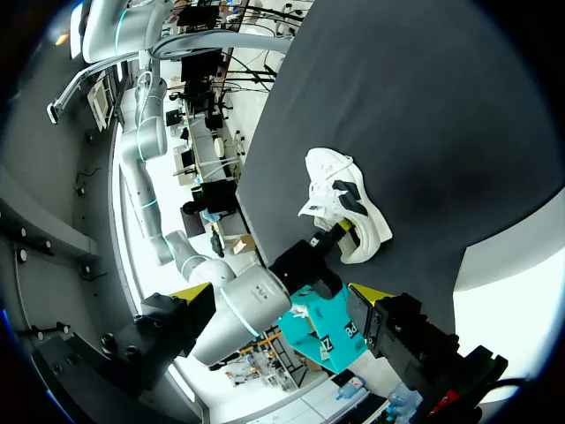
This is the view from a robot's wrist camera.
1. hey which is further back, the surface at (396, 217) or the surface at (169, 210)
A) the surface at (396, 217)
B) the surface at (169, 210)
B
2. Give me the depth of the surface at (304, 331).
A) 151cm
B) 81cm
B
3. Quick one: the surface at (193, 237) or the surface at (323, 357), which is farther out from the camera?
A) the surface at (323, 357)
B) the surface at (193, 237)
B
4. Distance from camera: which is greater, the surface at (261, 60) or the surface at (176, 289)?
A) the surface at (261, 60)
B) the surface at (176, 289)
B
